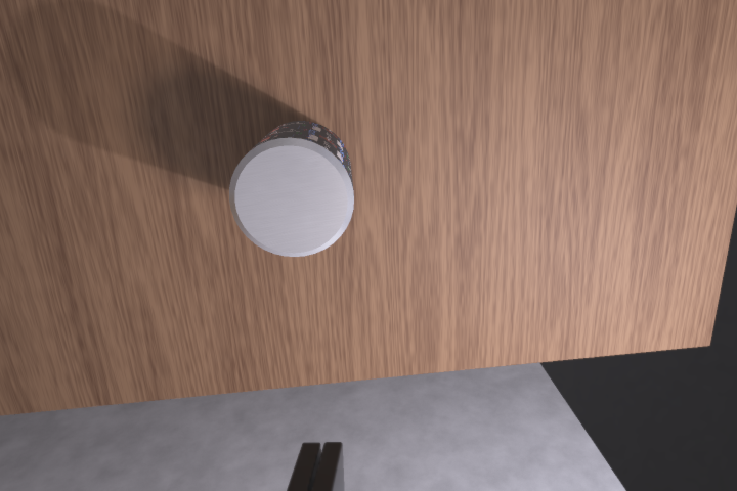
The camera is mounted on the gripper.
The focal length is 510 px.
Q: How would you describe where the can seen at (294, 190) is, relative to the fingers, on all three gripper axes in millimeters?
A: Left: 48 mm; up: 43 mm; forward: 199 mm.
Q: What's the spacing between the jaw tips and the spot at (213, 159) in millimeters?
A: 331 mm.
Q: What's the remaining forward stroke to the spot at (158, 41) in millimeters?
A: 286 mm.
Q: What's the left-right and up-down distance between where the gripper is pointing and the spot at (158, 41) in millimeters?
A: Left: 159 mm; up: 139 mm.
